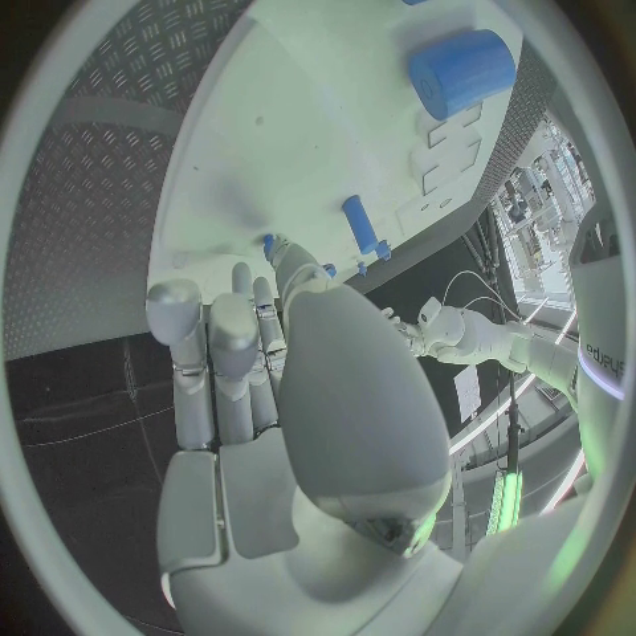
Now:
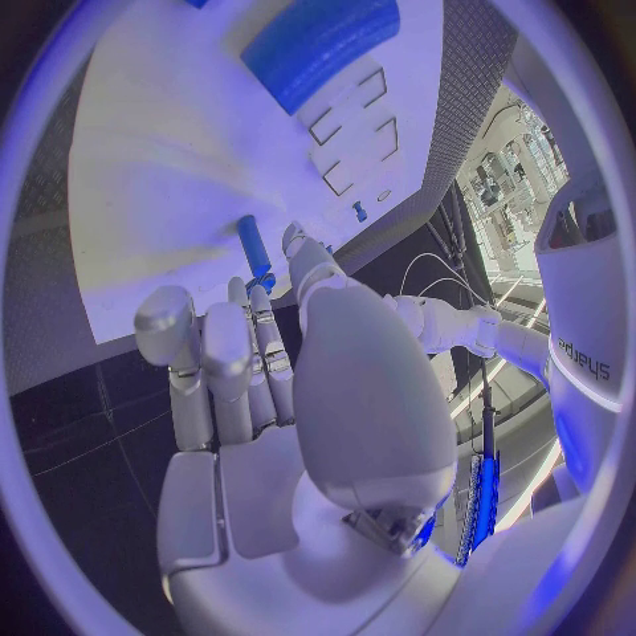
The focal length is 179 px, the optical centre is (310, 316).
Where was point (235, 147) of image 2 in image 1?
[370, 126]
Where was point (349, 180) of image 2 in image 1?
[436, 183]
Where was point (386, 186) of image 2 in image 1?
[448, 195]
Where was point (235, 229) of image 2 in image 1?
[340, 208]
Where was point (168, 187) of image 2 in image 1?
[307, 137]
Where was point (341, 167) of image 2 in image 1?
[437, 170]
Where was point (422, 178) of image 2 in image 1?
[473, 192]
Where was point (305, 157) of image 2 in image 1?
[408, 155]
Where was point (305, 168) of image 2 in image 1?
[404, 165]
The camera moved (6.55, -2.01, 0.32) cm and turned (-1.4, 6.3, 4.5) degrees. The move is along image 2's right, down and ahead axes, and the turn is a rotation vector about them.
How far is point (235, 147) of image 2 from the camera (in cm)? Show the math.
In image 1: (370, 126)
Lens distortion: too large to triangulate
Estimated depth: about 8.3 cm
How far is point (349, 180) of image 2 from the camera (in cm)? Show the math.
In image 1: (436, 183)
Lens distortion: too large to triangulate
Estimated depth: about 13.9 cm
